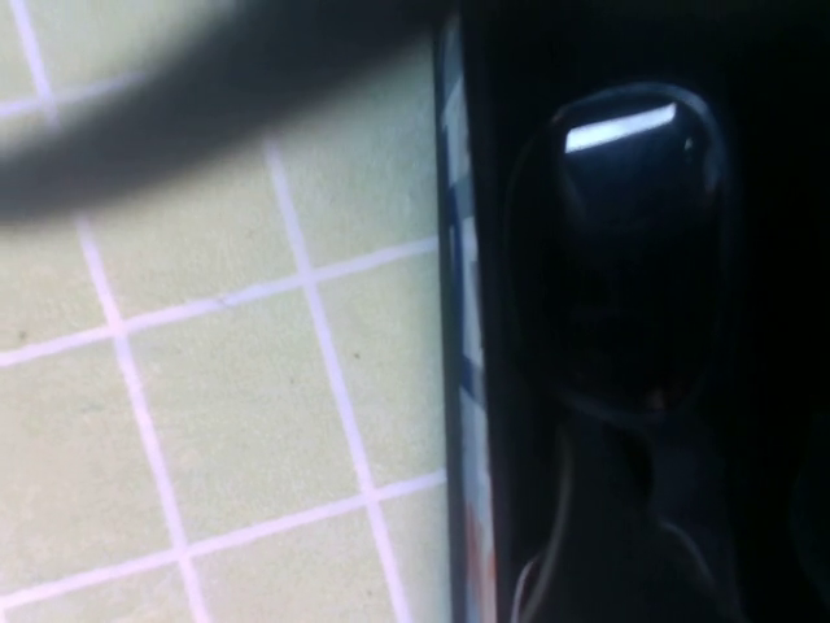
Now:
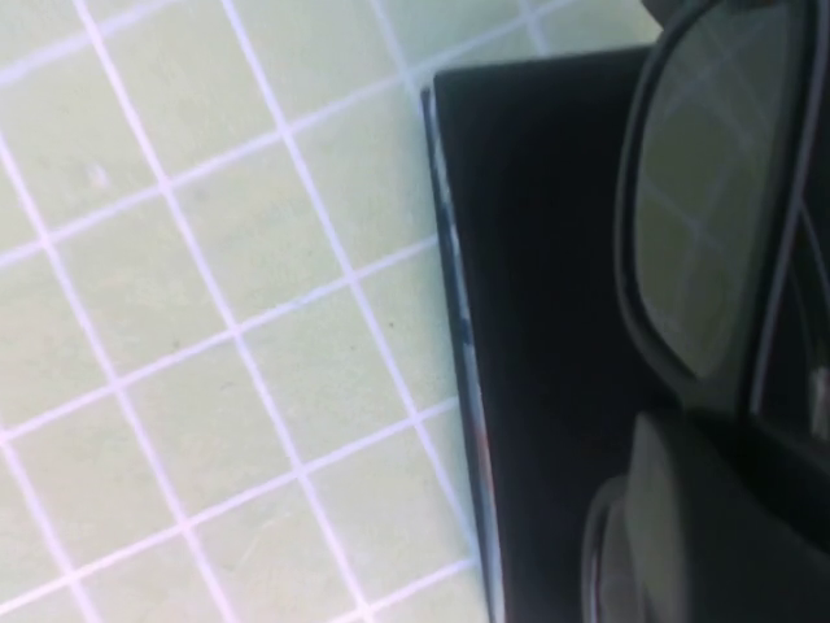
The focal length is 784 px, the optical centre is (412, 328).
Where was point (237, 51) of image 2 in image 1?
out of view
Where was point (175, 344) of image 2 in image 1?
[22, 334]
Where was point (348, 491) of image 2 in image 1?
[251, 591]
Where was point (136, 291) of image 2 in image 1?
out of view
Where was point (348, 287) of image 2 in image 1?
[300, 291]
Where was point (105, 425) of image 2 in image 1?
out of view
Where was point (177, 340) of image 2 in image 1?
[25, 329]
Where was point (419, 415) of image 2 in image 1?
[376, 494]
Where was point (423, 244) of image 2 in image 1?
[421, 245]
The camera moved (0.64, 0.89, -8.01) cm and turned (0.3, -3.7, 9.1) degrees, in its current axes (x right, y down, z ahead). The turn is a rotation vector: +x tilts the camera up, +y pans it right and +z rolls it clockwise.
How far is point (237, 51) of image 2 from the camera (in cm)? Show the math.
Match in image 1: out of view, so can't triangulate
Depth by eye: about 25.0 cm
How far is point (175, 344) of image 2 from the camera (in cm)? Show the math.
Match in image 1: (22, 334)
Lens distortion: small
With the camera's turn undone = (22, 334) rotated by (-0.3, 3.7, -9.1) degrees = (89, 394)
Disparity in x = 89 - 175 = -86 px
Pixels from centre = 89 - 412 = -323 px
Depth = (focal length * move right - pixels from centre * move ahead) / disparity = (784 * 0.64 - (-323) * (-8.01)) / (-86) = (501.76 - 2587.23) / (-86) = -2085.47 / (-86) = 24.2 cm
